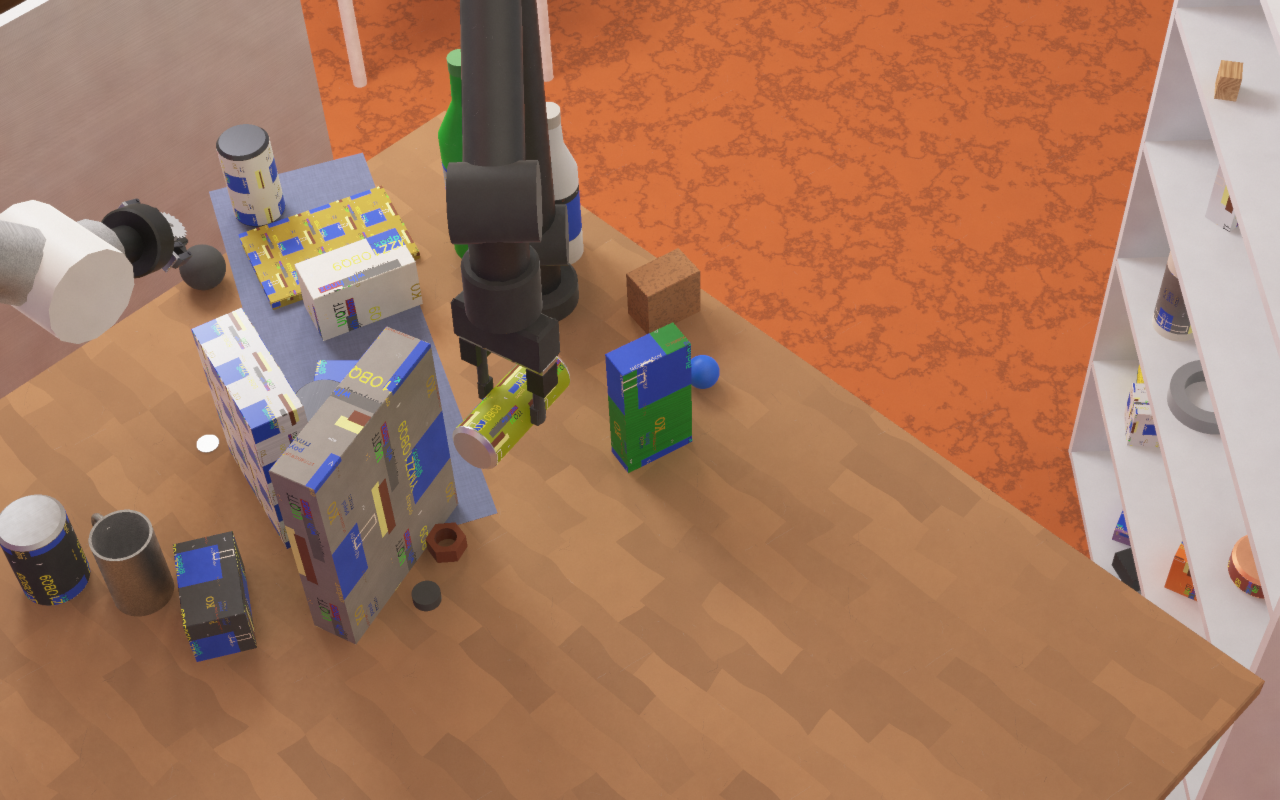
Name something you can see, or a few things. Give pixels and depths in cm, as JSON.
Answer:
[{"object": "ball", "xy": [704, 371], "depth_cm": 217.2}, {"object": "box", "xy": [250, 402], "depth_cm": 193.1}]

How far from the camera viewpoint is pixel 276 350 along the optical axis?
2.26 meters

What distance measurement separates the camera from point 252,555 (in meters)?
2.07

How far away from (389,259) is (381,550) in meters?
0.43

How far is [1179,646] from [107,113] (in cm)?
155.3

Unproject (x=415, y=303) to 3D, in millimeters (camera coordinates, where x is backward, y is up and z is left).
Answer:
(-2294, 118, 275)

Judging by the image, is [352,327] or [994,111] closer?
[352,327]

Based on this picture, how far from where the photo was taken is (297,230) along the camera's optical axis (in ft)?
7.78

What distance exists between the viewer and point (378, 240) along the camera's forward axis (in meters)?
2.27

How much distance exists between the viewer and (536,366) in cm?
174.6

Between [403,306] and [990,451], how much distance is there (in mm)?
1257

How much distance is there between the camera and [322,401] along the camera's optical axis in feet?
6.70

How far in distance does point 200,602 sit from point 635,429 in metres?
0.50

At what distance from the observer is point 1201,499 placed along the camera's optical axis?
2493 millimetres

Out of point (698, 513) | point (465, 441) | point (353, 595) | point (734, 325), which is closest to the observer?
point (465, 441)

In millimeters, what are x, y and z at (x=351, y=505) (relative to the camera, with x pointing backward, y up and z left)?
(-1861, -105, 287)

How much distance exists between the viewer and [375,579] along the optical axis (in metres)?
1.97

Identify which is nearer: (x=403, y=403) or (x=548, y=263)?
(x=403, y=403)
